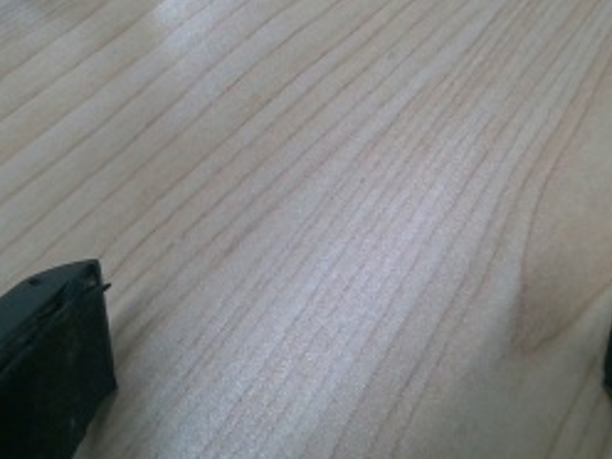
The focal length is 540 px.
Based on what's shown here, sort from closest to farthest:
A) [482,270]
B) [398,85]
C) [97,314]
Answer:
[97,314] → [482,270] → [398,85]

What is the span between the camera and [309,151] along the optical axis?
12.0 cm

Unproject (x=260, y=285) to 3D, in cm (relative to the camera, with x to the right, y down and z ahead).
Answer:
(-0.9, 1.1, 10.5)

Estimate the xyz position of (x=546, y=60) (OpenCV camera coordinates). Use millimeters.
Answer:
(59, -42, 134)

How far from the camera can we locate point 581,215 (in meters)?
0.11

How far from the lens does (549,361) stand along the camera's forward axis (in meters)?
0.10

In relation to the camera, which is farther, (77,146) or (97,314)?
(77,146)

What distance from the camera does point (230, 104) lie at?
127 mm

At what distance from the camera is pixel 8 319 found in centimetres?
6.6

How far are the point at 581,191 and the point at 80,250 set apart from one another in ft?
0.35

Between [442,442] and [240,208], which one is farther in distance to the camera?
[240,208]

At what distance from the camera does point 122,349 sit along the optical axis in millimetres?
99

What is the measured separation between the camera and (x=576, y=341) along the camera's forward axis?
0.326 feet

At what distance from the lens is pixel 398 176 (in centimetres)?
11.7

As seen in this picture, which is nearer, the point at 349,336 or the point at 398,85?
the point at 349,336

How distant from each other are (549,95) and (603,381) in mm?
68

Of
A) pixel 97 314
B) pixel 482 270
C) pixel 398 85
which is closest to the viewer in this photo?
pixel 97 314

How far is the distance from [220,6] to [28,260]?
8.1 cm

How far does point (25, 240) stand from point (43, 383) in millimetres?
51

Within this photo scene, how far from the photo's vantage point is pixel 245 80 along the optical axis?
0.427 ft

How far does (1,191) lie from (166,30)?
5.7 centimetres

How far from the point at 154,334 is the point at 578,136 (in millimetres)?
102

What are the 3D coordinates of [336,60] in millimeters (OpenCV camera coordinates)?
(8, -41, 134)
